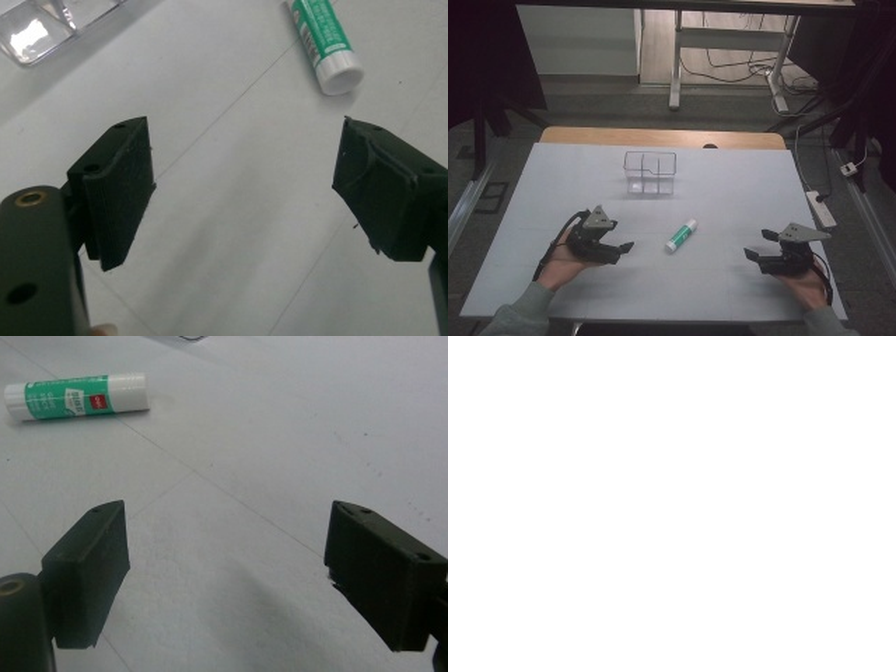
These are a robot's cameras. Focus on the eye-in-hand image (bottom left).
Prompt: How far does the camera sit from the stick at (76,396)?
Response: Looks like 7.7 inches.

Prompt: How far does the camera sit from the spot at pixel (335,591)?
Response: Looks like 5.4 inches.

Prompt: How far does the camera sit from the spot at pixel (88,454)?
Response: Looks like 7.5 inches.

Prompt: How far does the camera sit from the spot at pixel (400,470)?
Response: Looks like 7.2 inches.

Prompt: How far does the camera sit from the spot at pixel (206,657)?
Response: Looks like 4.7 inches.

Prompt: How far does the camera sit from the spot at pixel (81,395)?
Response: Looks like 7.7 inches.

